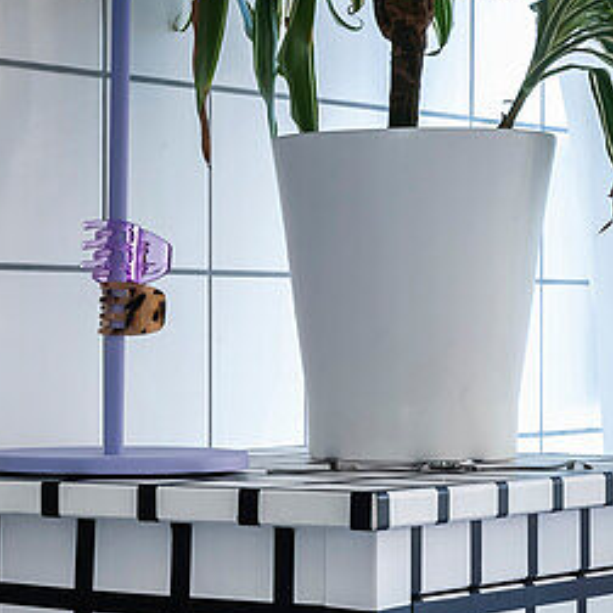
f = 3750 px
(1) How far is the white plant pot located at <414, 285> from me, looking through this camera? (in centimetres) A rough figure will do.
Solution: Approximately 229 cm.
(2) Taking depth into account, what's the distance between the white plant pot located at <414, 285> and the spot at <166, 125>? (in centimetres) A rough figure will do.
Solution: It comes to 33 cm.
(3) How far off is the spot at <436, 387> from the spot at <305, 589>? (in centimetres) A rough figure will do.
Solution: approx 27 cm
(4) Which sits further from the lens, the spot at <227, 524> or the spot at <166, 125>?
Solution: The spot at <166, 125> is the more distant one.
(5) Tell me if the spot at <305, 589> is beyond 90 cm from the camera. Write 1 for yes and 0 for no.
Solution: 1
